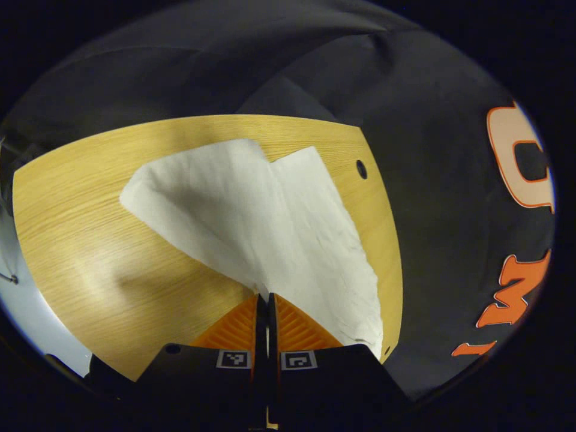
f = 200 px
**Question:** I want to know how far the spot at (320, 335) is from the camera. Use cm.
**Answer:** 8.0 cm

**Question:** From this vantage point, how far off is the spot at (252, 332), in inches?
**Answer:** 3.2 in

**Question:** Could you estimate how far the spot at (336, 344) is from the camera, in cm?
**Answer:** 7.0 cm

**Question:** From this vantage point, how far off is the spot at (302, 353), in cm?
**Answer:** 6.0 cm

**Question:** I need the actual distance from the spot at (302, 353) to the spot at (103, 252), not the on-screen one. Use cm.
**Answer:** 14.6 cm

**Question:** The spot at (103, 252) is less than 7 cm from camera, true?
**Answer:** no

